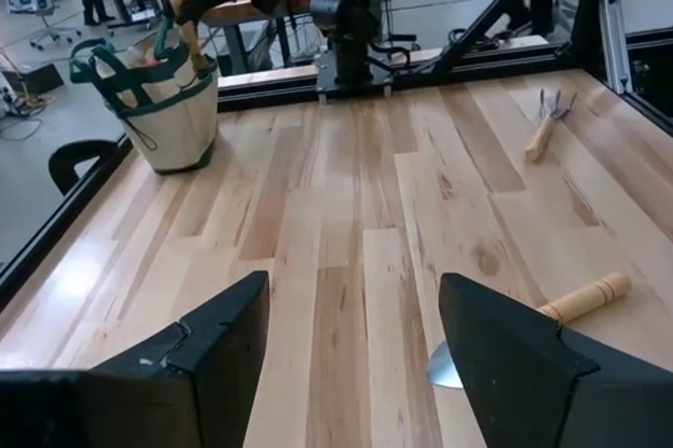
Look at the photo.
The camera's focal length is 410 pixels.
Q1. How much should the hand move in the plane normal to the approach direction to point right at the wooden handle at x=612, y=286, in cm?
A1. Right 21.0 centimetres, down 9.2 centimetres

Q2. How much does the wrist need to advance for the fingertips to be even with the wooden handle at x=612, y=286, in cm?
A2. 17.7 centimetres

